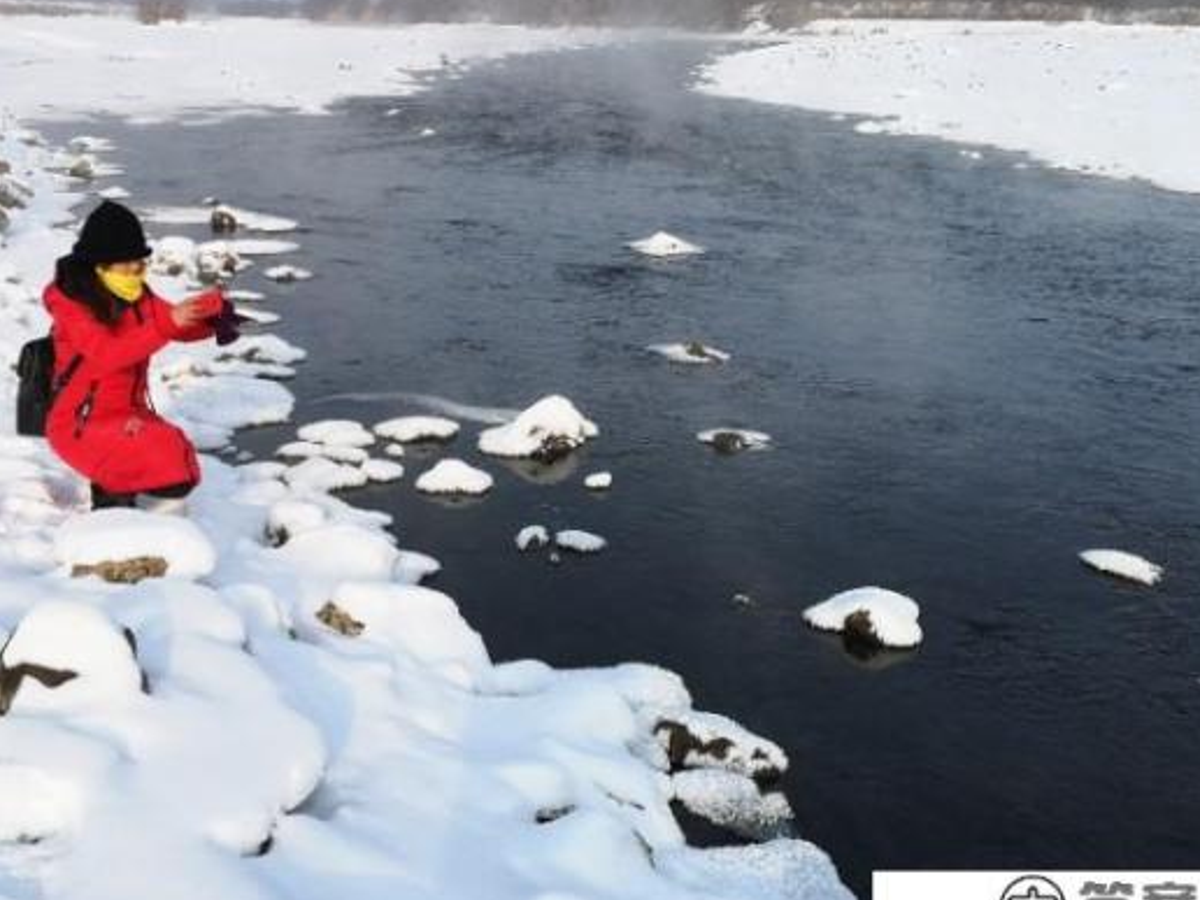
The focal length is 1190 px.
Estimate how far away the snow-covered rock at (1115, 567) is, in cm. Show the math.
Endpoints: (1079, 552), (1163, 577)
True span ≈ 44.2 cm
Span in pixels = √((1163 - 1079)² + (577 - 552)²) = 88 px
Distance = focal length × true span / span in pixels = 1190 × 44.2 / 88 = 597.7 cm
